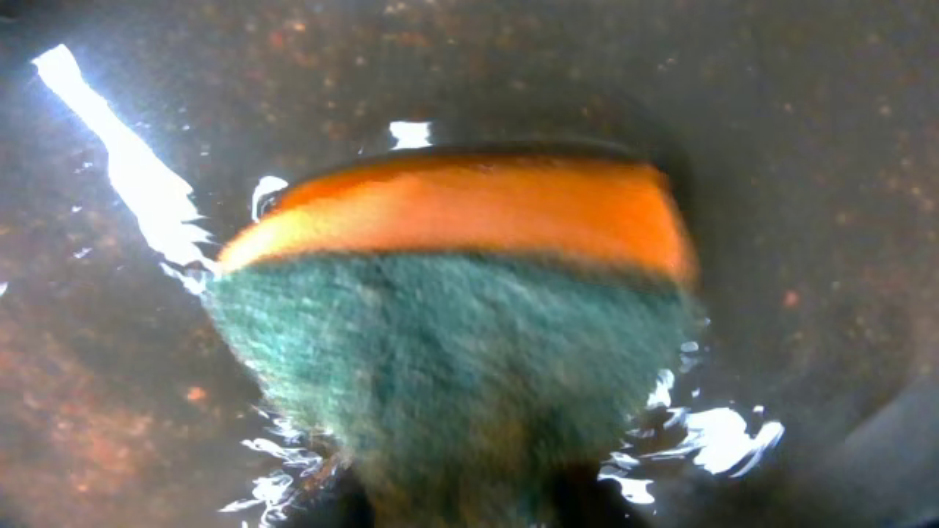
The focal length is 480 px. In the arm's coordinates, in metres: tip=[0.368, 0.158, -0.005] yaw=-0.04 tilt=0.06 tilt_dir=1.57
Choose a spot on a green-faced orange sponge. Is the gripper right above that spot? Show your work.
Green-faced orange sponge: pixel (451, 307)
Going straight down, the gripper lands at: (465, 432)
Offset right in the image ≈ -0.002 m
Offset up in the image ≈ 0.037 m
Image right, in the arm's axes = (cos(yaw), sin(yaw)) = (cos(-0.04), sin(-0.04)) = (0.999, -0.040)
Image up, in the arm's axes = (-sin(yaw), cos(yaw)) = (0.040, 0.999)
Move = offset right * image right + offset up * image up = -0.002 * (0.999, -0.040) + 0.037 * (0.040, 0.999) = (-0.001, 0.037) m
Target = tip + move = (0.368, 0.158) + (-0.001, 0.037) = (0.367, 0.195) m
Length of the move = sqrt((-0.001)^2 + 0.037^2) = 0.037 m
Lined up (within 0.02 m)? 0.037 >= 0.02, so no
